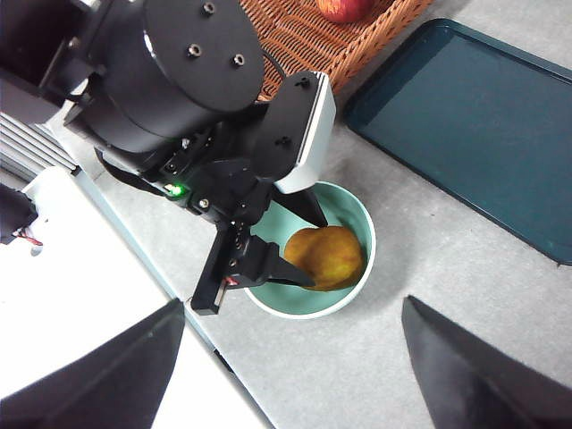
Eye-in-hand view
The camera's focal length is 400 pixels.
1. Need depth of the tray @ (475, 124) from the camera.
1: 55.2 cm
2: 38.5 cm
2
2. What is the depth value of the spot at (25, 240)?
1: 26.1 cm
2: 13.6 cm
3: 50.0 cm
3
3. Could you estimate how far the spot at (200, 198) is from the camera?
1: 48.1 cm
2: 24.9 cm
2
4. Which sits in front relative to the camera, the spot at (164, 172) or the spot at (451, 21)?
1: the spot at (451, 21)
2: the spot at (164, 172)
2
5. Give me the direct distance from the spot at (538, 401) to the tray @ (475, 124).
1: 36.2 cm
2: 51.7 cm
1
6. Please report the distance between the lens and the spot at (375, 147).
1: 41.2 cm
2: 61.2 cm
1
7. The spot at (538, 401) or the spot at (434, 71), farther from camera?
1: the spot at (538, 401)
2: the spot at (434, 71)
2
